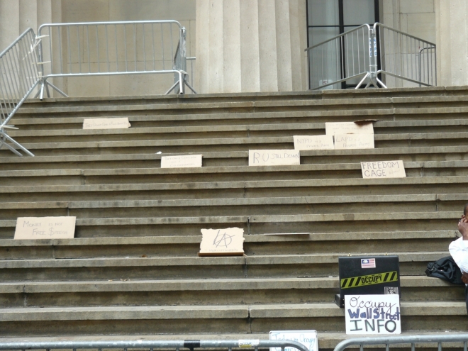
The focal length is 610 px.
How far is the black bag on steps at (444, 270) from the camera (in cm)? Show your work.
Edges: (425, 271), (463, 283)
Real size ≈ 35.1 cm
Size in the image = sqrt((463 - 425)^2 + (283 - 271)^2) = 40 px
Depth = focal length * real size / size in the image = 610 * 35.1 / 40 = 535.3 cm
